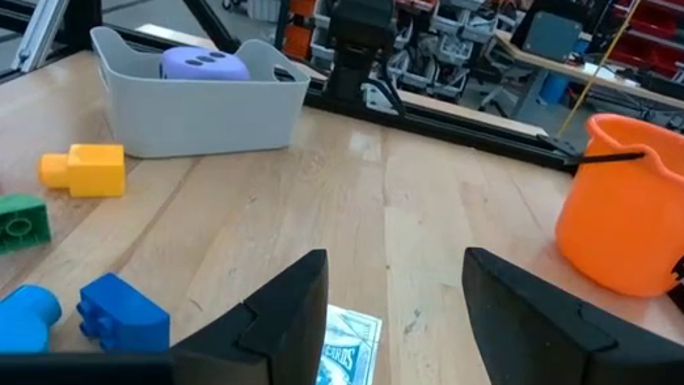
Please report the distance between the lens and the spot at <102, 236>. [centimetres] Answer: 30.9
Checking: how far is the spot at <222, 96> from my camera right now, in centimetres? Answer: 39.6
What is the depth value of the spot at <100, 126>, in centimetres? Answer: 43.2
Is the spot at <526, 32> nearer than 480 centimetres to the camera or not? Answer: Yes.
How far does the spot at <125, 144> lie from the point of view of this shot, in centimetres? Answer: 39.0
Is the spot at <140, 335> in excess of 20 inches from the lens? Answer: No.
